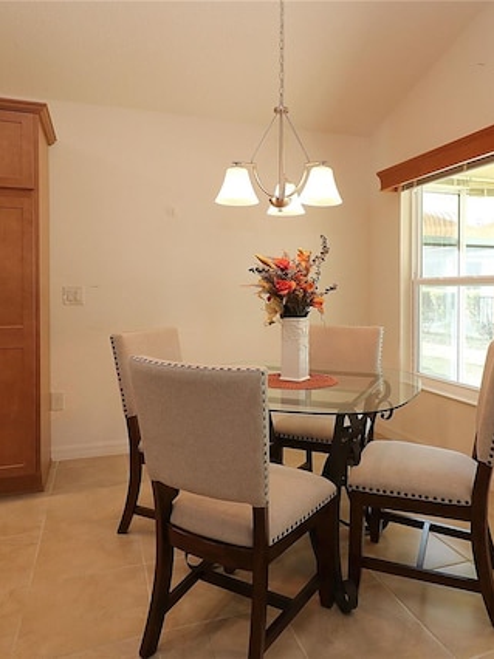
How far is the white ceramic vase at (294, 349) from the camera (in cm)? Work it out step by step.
Endpoints: (294, 317), (294, 381)
Real size: about 29.8 cm
Size in the image = 381 - 317 = 64 px
Focal length: about 500 px
Distance from the camera = focal length * real size / size in the image = 500 * 29.8 / 64 = 232.8 cm
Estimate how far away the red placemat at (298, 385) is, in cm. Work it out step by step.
Endpoints: (267, 381), (337, 382)
Real size: about 31.9 cm
Size in the image = sqrt((337 - 267)^2 + (382 - 381)^2) = 70 px
Distance from the camera = focal length * real size / size in the image = 500 * 31.9 / 70 = 227.9 cm
